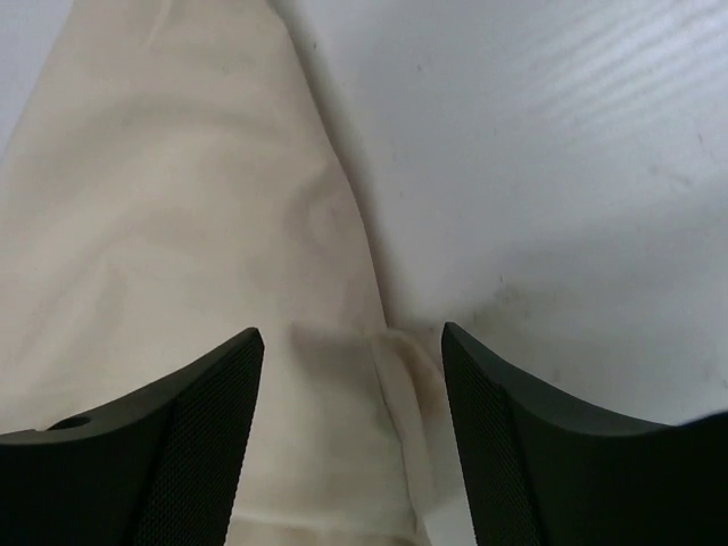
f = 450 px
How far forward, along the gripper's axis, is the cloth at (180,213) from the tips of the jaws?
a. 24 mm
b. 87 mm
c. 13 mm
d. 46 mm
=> b.
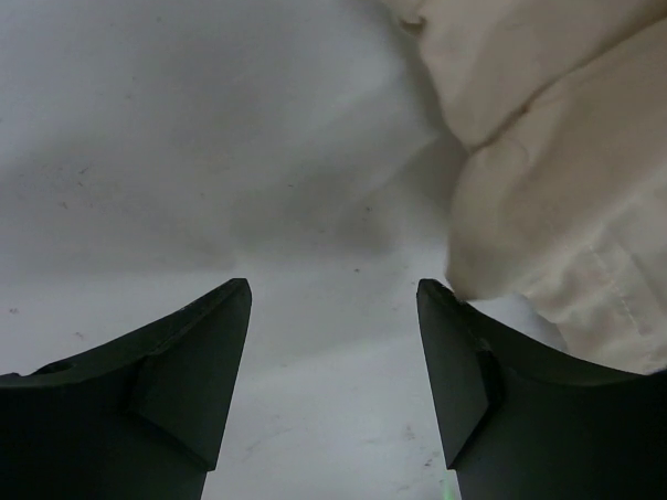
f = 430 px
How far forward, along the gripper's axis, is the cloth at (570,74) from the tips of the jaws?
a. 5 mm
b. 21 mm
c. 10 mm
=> b.
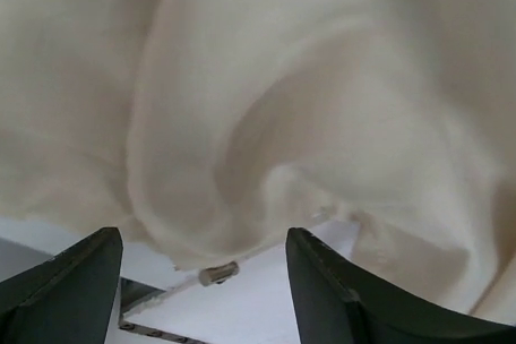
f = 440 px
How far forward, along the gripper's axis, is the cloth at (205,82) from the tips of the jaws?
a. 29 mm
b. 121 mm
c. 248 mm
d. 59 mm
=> a.
